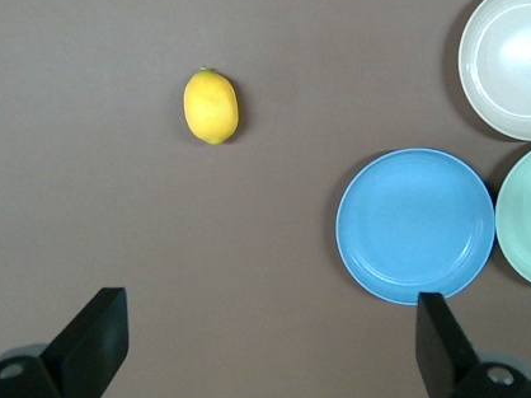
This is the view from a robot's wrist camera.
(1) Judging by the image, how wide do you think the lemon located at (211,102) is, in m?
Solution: about 0.060 m
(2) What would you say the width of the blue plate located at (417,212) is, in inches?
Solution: about 7.7 in
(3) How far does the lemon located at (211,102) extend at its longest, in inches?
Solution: about 3.5 in
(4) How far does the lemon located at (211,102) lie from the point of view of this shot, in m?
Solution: about 0.563 m
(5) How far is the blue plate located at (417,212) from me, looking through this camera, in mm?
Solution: about 625 mm
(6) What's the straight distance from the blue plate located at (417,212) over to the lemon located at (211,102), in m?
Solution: about 0.291 m
